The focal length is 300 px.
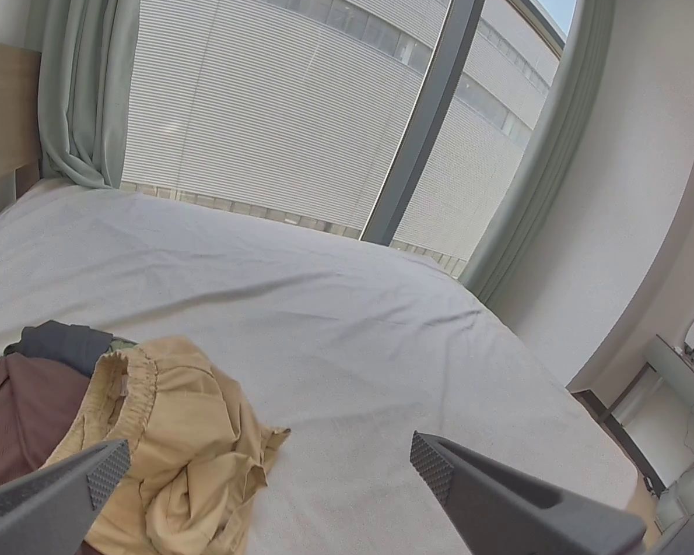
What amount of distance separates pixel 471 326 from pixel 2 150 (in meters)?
1.672

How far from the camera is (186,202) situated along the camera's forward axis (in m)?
1.175

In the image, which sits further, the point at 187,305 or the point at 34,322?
the point at 187,305

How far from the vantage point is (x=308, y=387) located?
0.523 metres

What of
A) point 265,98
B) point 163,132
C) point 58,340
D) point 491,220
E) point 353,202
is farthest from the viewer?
point 491,220

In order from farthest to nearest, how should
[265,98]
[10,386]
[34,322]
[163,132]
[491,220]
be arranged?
[491,220], [265,98], [163,132], [34,322], [10,386]

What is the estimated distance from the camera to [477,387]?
0.774 m

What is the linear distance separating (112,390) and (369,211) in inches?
59.37

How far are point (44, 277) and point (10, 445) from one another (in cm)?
41.4

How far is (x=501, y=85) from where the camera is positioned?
150.6 cm

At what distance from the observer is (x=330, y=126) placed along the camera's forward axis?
1326 mm

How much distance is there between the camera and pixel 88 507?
0.156 feet

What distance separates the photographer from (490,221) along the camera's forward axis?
6.180 feet

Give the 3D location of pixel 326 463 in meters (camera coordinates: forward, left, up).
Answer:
(0.406, 0.019, -0.274)

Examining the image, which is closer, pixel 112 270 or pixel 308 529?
pixel 308 529

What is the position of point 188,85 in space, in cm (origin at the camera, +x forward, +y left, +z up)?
(95.4, 57.1, 76.8)

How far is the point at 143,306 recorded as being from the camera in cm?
48.8

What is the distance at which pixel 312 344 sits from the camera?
635 mm

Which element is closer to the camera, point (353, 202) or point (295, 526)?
point (295, 526)

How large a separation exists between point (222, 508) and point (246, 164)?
127.4 centimetres

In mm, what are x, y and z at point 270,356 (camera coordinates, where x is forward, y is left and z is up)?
(545, 139, -149)

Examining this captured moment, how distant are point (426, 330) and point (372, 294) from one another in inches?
8.04

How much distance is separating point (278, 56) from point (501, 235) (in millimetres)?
1579
